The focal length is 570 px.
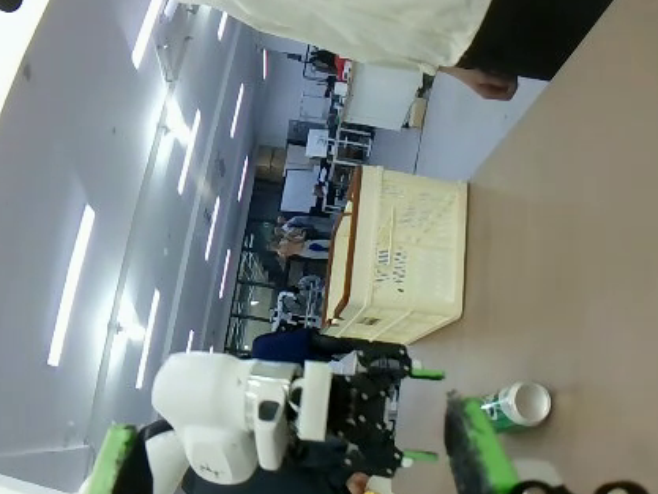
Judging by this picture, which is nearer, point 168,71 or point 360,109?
point 360,109

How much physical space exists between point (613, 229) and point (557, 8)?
0.36m

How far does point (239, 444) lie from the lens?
2.111 ft

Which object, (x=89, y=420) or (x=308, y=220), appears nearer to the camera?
(x=89, y=420)

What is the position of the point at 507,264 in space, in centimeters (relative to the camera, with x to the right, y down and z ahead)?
(25.2, 2.3, 78.1)

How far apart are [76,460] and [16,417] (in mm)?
986

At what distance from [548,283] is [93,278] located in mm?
3697

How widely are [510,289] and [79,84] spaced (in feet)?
10.41

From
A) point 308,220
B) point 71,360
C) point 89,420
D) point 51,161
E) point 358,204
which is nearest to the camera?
point 358,204

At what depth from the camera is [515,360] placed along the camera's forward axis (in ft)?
2.29

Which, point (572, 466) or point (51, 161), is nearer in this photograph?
point (572, 466)

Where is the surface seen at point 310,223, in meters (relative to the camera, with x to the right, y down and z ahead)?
(-0.168, -0.212, 5.091)

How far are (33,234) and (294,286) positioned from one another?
2670 mm

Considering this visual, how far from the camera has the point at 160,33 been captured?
420.7cm

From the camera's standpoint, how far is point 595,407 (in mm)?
488

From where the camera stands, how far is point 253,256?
5.19m

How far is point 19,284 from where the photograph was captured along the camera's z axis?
2811mm

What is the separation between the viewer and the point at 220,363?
651 millimetres

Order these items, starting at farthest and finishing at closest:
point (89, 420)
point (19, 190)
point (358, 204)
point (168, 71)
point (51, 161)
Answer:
point (168, 71) → point (89, 420) → point (51, 161) → point (19, 190) → point (358, 204)

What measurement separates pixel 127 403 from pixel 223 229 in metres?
1.74

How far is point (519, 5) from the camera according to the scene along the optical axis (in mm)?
697

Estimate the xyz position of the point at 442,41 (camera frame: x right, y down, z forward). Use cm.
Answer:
(16.2, -28.9, 76.3)

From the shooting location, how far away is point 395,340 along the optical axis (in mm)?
1192
